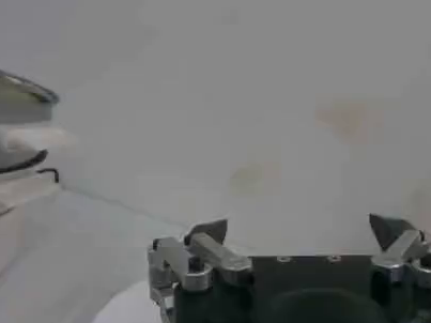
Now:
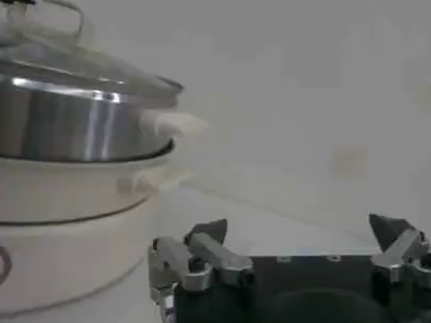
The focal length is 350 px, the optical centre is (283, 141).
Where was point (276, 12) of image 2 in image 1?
[183, 28]
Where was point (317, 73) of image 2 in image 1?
[220, 90]
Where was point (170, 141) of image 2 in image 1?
[39, 154]
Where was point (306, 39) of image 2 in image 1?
[211, 56]
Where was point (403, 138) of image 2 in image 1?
[300, 156]
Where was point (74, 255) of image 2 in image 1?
out of view
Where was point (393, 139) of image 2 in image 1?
[290, 157]
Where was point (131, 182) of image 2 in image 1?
out of view
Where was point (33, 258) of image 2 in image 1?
out of view
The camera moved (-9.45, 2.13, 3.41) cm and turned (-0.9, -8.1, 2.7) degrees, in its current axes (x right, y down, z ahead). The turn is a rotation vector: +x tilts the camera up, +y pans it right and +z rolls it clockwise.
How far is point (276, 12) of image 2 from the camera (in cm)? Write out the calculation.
Same point in image 1: (183, 28)
Lens distortion: small
Corrected for the turn = (183, 28) rotated by (0.9, 8.1, -2.7) degrees = (229, 29)
Disparity in x = 229 − 276 = -47 px
Pixels from centre = 229 − 283 = -54 px
Depth = (focal length × move right − pixels from centre × move ahead) / disparity = (350 × (-9.45) − (-54) × 3.41) / (-47) = (-3307.5 − (-184.14)) / (-47) = -3123.36 / (-47) = 66.5 cm
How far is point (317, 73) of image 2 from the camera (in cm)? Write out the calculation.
Same point in image 1: (220, 90)
Lens distortion: small
Corrected for the turn = (220, 90) rotated by (0.9, 8.1, -2.7) degrees = (268, 87)
Disparity in x = 268 − 317 = -49 px
Pixels from centre = 268 − 283 = -15 px
Depth = (focal length × move right − pixels from centre × move ahead) / disparity = (350 × (-9.45) − (-15) × 3.41) / (-49) = (-3307.5 − (-51.15)) / (-49) = -3256.35 / (-49) = 66.5 cm
